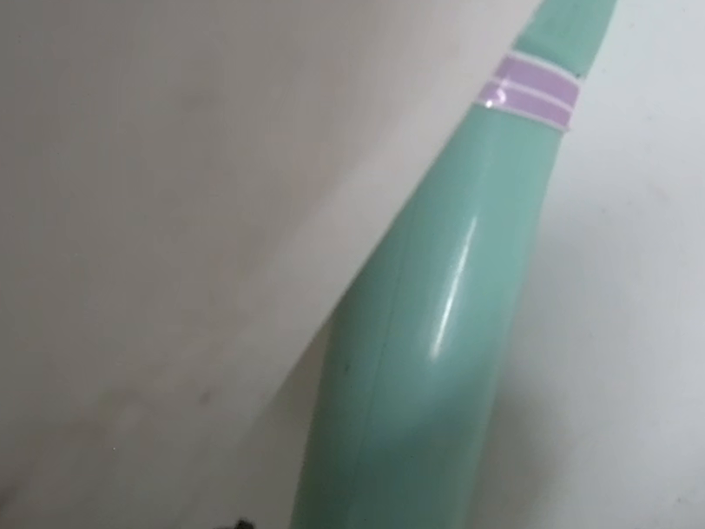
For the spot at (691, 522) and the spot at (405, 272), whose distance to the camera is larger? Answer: spot at (691, 522)
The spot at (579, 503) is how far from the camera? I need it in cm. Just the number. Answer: 12.7
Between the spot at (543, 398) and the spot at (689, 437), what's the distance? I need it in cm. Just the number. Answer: 3.2
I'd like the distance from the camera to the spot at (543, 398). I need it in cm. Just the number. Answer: 13.0
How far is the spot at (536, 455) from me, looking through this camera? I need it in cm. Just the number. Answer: 13.1
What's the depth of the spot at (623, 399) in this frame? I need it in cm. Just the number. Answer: 12.3
